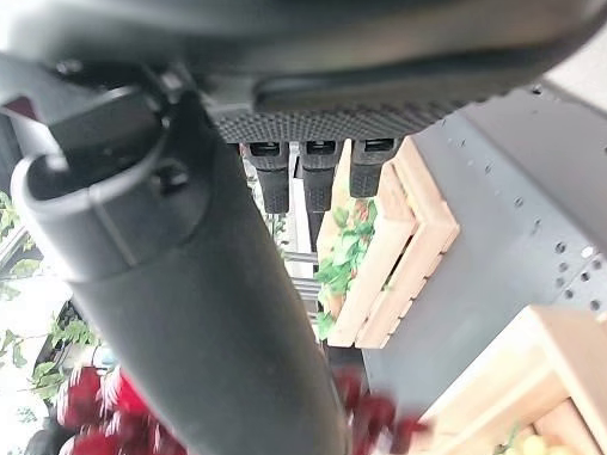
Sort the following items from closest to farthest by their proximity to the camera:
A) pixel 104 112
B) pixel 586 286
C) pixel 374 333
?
pixel 104 112 → pixel 586 286 → pixel 374 333

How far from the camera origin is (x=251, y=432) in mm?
66

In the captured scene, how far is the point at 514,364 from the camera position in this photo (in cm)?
33.7

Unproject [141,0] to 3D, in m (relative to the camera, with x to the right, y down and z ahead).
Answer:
(-0.018, -0.026, 0.040)

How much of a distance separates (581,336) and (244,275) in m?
0.320

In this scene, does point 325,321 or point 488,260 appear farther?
point 325,321

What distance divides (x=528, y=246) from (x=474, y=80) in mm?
485

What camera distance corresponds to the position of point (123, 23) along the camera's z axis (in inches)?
1.63

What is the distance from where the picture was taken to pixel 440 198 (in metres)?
0.650

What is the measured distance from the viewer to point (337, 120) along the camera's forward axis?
0.254ft

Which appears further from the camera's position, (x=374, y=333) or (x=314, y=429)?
(x=374, y=333)

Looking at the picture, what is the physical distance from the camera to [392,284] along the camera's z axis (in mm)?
696

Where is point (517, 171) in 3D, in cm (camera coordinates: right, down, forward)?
(27.7, -7.3, 49.8)

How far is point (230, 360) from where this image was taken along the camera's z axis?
0.059 meters

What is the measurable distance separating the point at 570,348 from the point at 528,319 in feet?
0.102

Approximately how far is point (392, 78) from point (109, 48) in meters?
0.038

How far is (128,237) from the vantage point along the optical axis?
48 millimetres

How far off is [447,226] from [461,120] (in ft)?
0.601

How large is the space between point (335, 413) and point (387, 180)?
24.86 inches

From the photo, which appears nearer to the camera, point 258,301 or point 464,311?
point 258,301

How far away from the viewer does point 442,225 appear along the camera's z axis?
1.970 ft

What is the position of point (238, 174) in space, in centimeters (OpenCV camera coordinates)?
(-1.1, -0.9, 6.0)

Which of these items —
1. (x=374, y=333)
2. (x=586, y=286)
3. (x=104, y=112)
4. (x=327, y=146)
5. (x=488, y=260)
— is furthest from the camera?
(x=374, y=333)
